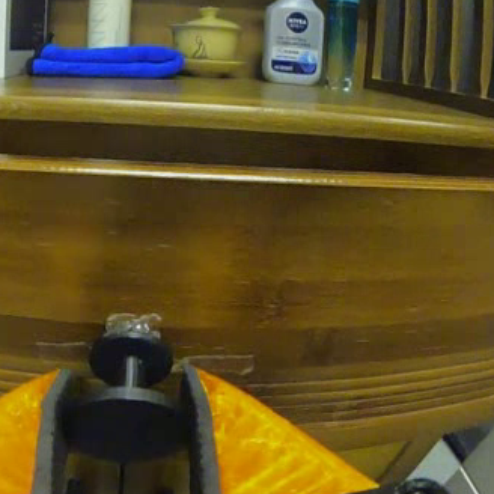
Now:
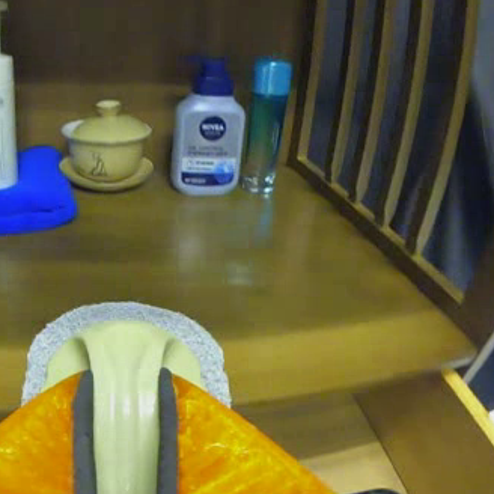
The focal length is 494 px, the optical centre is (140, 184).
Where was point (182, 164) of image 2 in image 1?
[272, 53]
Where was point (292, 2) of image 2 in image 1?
out of view
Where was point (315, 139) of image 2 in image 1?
[385, 59]
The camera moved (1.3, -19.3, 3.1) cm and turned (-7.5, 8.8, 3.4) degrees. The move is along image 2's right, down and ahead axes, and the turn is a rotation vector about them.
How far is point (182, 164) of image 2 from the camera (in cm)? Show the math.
In image 1: (272, 53)
Lens distortion: too large to triangulate
Estimated depth ~ 42.4 cm
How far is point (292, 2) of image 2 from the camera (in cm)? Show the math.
In image 1: out of view, so can't triangulate
Estimated depth ~ 45.7 cm
